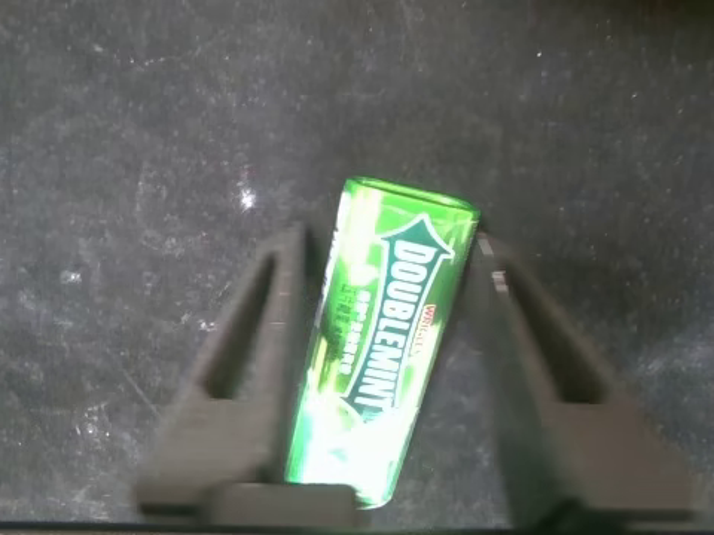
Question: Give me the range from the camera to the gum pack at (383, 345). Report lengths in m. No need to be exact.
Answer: 0.11 m

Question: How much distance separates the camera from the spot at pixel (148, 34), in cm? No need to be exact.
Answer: 11 cm

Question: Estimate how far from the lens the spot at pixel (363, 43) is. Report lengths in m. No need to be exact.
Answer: 0.11 m

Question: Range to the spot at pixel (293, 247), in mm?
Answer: 114 mm

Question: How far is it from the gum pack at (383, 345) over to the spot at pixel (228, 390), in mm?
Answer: 41 mm

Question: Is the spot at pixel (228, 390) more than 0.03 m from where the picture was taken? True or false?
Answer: true

